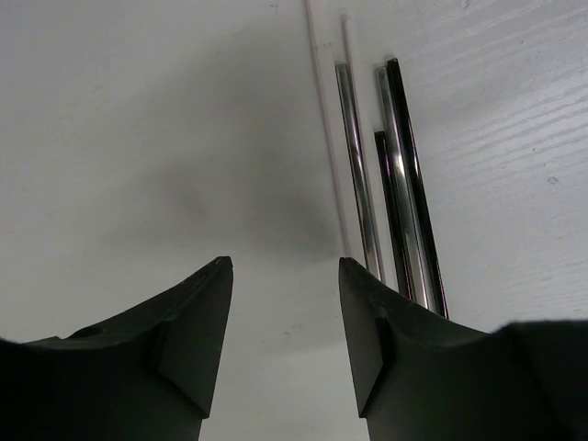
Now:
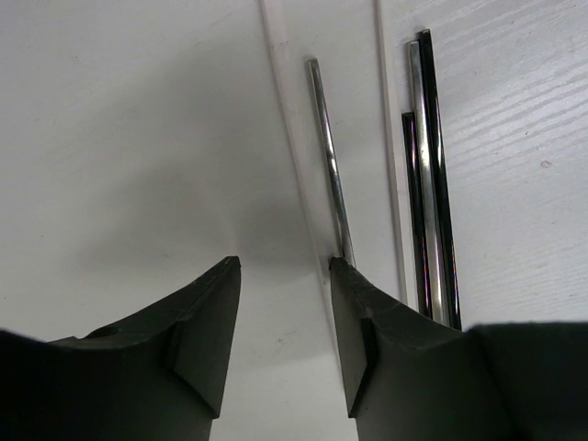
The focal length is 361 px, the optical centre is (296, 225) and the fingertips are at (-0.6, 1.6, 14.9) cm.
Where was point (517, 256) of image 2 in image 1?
[521, 269]
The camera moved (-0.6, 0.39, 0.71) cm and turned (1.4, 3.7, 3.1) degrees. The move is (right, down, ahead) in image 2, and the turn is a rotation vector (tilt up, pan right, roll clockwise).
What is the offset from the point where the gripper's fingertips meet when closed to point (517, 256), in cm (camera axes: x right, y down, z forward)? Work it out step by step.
Match in image 1: (521, 269)
Lens distortion: small
With the camera's turn undone = (521, 269) rotated by (-1.4, -3.7, -3.1) degrees = (493, 265)
Shift in x = 493 − 517 = -24 px
Pixels from centre = 493 − 296 = 197 px
Depth = (focal length × move right − pixels from centre × move ahead) / shift = (361 × (-0.6) − 197 × 0.71) / (-24) = (-216.6 − 139.87) / (-24) = -356.47 / (-24) = 14.9 cm
Right of the camera = (x − centre x) × depth / focal length = (517 − 296) × 14.9 / 361 = 9.1 cm
Down from the camera = (y − centre y) × depth / focal length = (256 − 225) × 14.9 / 361 = 1.3 cm
Offset = (right, down, depth) − fingertips = (9.1, 1.3, 14.9) − (-0.6, 1.6, 14.9) = (9.7, -0.3, 0.0) cm
Is that point where the fingertips would close? no
